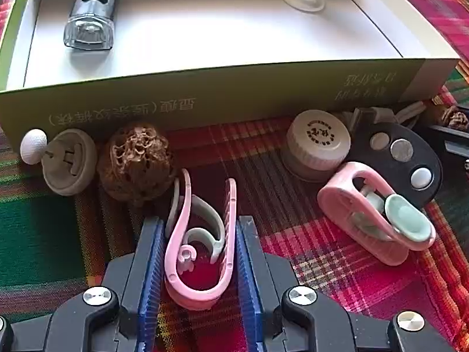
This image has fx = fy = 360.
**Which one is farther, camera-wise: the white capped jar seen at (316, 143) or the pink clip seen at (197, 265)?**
The white capped jar.

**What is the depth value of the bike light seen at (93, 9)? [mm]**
177 mm.

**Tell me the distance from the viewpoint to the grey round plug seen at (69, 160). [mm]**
128 mm.

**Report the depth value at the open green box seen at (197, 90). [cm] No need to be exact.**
14 cm.

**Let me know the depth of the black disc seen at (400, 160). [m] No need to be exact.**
0.14 m.

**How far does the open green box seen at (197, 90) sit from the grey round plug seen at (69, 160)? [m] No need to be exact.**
0.06 m.

